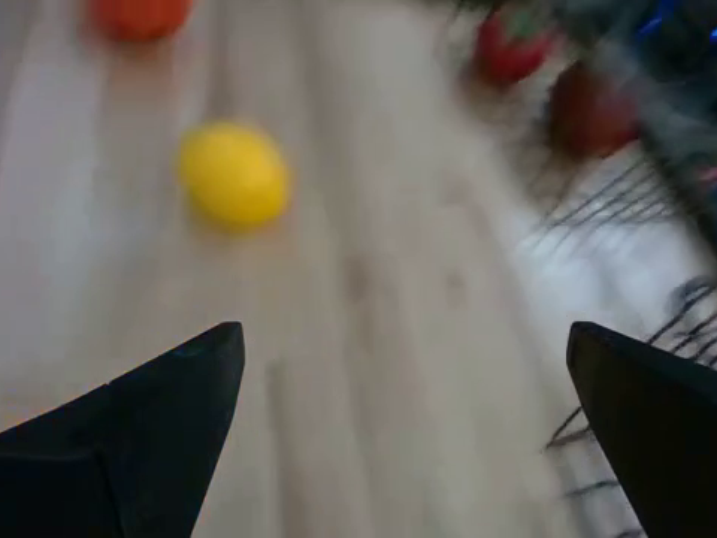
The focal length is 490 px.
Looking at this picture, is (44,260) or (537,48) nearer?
(44,260)

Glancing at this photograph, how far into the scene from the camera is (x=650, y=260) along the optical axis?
39.6 cm

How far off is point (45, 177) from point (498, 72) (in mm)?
370

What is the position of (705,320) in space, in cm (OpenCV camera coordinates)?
(27.7, 4.1, 37.7)

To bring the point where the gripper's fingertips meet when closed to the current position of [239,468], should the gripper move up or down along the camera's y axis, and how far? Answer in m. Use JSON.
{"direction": "down", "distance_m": 0.070}

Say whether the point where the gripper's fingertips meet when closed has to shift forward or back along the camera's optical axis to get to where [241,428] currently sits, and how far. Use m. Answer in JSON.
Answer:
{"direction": "forward", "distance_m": 0.118}

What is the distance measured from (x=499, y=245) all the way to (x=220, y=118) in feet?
0.701

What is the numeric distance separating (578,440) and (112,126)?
0.336 m

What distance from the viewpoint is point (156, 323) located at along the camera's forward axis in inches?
9.54

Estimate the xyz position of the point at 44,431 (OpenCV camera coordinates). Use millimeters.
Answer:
(-40, 20, 62)

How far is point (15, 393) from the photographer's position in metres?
0.208

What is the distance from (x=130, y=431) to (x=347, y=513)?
0.180 meters

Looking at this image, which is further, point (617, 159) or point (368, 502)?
point (617, 159)

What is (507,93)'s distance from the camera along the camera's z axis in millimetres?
470

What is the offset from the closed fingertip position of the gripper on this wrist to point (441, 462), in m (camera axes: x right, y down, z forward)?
(0.028, 0.080, 0.138)

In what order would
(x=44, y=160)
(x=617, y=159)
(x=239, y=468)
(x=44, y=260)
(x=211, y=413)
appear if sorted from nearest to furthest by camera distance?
(x=211, y=413) < (x=239, y=468) < (x=44, y=260) < (x=44, y=160) < (x=617, y=159)

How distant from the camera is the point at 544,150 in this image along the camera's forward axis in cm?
43.5

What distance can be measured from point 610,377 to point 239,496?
0.570 ft

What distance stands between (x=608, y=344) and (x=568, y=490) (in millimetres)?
208

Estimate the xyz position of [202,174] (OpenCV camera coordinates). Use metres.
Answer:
(-0.081, -0.049, 0.256)

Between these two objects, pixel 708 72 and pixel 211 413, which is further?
pixel 708 72

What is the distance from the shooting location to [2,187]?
257 mm

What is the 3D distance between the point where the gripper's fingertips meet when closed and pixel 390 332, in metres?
0.173

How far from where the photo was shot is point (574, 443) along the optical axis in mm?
277

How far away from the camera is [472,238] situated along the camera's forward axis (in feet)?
1.129

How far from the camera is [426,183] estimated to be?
1.187 feet

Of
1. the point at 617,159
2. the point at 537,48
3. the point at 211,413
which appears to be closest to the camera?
the point at 211,413
